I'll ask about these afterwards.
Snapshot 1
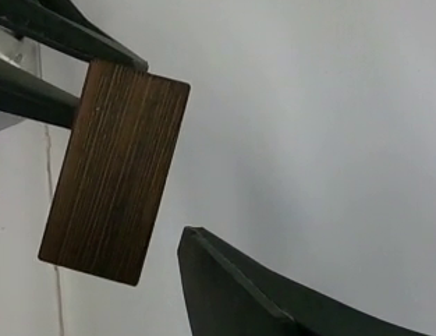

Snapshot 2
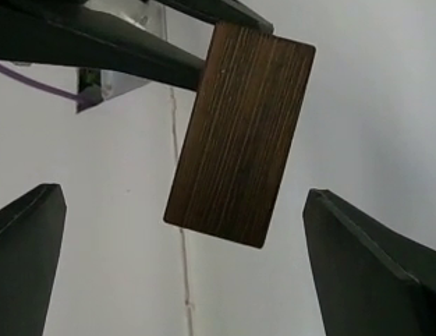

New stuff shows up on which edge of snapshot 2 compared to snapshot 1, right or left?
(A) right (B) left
(B)

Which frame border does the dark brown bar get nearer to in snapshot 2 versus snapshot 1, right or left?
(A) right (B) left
(A)

